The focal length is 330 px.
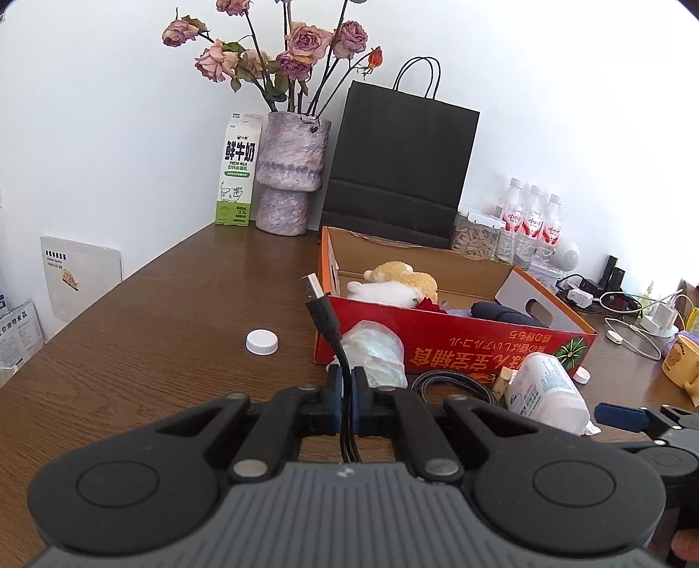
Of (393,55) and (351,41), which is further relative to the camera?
(393,55)

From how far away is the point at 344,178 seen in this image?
58.6 centimetres

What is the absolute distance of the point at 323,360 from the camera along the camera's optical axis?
11.38 inches

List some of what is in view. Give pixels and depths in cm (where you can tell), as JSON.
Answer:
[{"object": "red cardboard box", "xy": [459, 341], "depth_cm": 28.6}, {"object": "black USB cable", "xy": [325, 318]}]

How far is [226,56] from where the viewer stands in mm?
401

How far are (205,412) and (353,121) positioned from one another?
58.4 cm

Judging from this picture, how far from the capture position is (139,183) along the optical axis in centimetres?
69.5

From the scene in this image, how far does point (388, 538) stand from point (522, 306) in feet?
1.639

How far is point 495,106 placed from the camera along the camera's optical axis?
1.979ft

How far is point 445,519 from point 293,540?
25 mm

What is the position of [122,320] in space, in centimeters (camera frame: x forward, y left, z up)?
(28.0, 23.4, -2.9)

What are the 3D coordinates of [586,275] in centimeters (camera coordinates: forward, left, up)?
(75.7, -68.9, 5.1)

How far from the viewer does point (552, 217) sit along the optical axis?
668mm

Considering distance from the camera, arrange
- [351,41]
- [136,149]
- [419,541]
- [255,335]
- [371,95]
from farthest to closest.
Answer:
[136,149] → [371,95] → [351,41] → [255,335] → [419,541]

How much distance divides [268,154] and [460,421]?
0.597 meters

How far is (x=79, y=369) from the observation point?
0.204 m

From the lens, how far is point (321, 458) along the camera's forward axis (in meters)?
0.200

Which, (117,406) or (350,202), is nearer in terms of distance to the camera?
(117,406)
